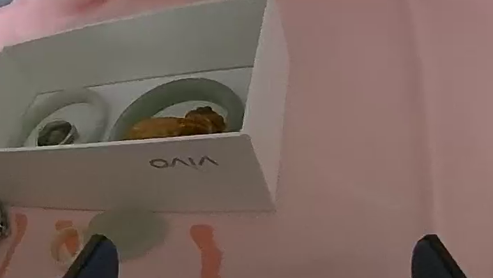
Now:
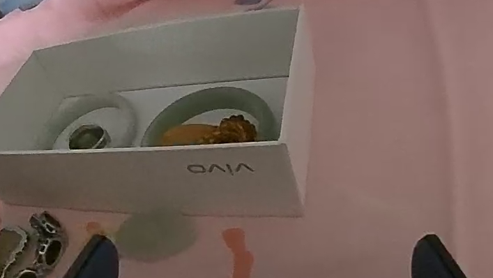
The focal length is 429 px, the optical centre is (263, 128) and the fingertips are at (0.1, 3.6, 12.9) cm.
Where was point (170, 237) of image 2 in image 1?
[137, 235]
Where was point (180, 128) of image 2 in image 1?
[149, 122]
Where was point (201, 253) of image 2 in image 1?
[169, 251]
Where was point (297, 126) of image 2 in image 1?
[265, 118]
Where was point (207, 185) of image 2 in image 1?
[172, 180]
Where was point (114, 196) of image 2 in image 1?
[81, 194]
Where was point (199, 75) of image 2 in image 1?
[169, 67]
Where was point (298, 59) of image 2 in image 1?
[265, 47]
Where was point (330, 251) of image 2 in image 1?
[303, 247]
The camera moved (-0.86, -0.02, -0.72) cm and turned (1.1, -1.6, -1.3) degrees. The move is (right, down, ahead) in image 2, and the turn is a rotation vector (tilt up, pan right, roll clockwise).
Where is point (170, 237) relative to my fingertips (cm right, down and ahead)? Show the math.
Same point in image 1: (137, 235)
Lens distortion: too large to triangulate
Estimated depth ≈ 18.7 cm
Right of the camera ≈ -4.2 cm
Down from the camera ≈ 4.9 cm
From the fingertips = (right, down, depth) - fingertips = (-4.2, 4.9, 18.7) - (0.1, 3.6, 12.9) = (-4.3, 1.3, 5.8) cm
Between the fingers? no
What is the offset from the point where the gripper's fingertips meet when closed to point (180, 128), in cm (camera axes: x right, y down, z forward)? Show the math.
Same point in image 1: (149, 122)
Lens distortion: too large to triangulate
Estimated depth ≈ 21.2 cm
Right of the camera = (x - centre x) · depth / focal length = (180 - 263) · 21.2 / 429 = -4.1 cm
Down from the camera = (y - centre y) · depth / focal length = (128 - 128) · 21.2 / 429 = 0.0 cm
From the fingertips = (right, down, depth) - fingertips = (-4.1, 0.0, 21.2) - (0.1, 3.6, 12.9) = (-4.2, -3.6, 8.3) cm
Between the fingers? no
